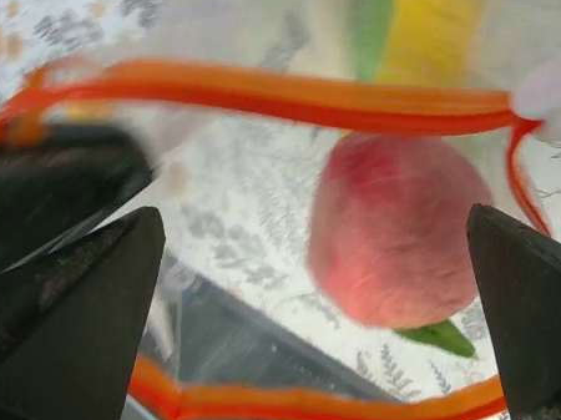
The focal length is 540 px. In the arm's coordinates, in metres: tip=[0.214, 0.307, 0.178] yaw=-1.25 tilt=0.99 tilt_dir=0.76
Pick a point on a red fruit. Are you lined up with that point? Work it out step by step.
Red fruit: pixel (402, 187)
Where the gripper would land, going straight down: (366, 207)
Error right in the image ≈ 0.009 m
Error up in the image ≈ 0.006 m
Image right, in the arm's axes = (cos(yaw), sin(yaw)) = (cos(-1.25), sin(-1.25)) = (0.315, -0.949)
Image up, in the arm's axes = (-sin(yaw), cos(yaw)) = (0.949, 0.315)
Move = error right × image right + error up × image up = 0.009 × (0.315, -0.949) + 0.006 × (0.949, 0.315) = (0.009, -0.007) m
Target = tip + move = (0.214, 0.307) + (0.009, -0.007) = (0.223, 0.300) m
Length of the move = √(0.009² + (-0.007)²) = 0.011 m
Lined up (within 0.02 m)? 0.011 < 0.02, so yes
